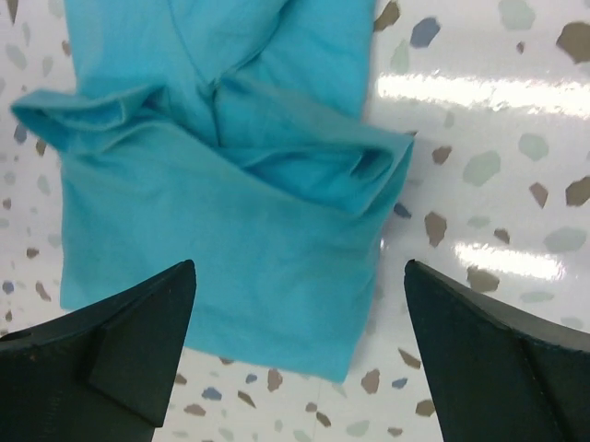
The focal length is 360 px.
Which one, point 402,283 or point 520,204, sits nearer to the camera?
point 520,204

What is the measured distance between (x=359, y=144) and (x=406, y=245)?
0.228ft

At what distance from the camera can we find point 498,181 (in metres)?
0.19

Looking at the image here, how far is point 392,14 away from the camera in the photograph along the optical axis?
185 millimetres

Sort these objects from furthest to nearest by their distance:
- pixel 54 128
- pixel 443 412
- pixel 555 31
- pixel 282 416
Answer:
1. pixel 282 416
2. pixel 54 128
3. pixel 555 31
4. pixel 443 412

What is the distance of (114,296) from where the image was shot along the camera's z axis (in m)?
0.10

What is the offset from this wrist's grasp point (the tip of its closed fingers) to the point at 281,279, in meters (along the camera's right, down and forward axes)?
(-0.012, 0.016, 0.085)

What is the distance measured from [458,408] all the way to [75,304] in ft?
0.86

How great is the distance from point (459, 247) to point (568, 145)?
73mm

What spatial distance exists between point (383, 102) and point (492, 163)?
66 millimetres

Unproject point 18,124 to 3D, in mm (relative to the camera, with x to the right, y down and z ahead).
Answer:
(-215, -77, 271)

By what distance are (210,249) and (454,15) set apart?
0.20m

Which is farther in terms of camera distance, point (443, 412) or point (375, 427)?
point (375, 427)

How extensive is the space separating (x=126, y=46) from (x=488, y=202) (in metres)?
0.23

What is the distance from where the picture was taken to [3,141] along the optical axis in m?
0.28

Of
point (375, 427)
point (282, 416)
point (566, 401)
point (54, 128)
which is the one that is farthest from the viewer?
point (282, 416)

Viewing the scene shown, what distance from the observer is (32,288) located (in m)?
0.32

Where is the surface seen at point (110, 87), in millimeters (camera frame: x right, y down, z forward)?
(-120, -88, 225)

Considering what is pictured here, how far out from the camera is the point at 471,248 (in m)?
0.20

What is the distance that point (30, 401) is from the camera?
0.198 feet

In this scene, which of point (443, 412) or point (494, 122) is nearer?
point (443, 412)

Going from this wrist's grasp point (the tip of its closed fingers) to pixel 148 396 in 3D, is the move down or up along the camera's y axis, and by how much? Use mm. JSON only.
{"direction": "down", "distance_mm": 32}

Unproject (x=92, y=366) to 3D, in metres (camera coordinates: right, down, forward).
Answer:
(-0.045, 0.030, 0.077)

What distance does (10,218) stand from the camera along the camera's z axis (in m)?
0.30

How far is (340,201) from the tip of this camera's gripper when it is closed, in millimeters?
62

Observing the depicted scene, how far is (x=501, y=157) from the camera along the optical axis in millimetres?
189

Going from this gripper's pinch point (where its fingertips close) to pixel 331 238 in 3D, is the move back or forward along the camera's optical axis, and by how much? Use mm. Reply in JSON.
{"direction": "forward", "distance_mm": 59}
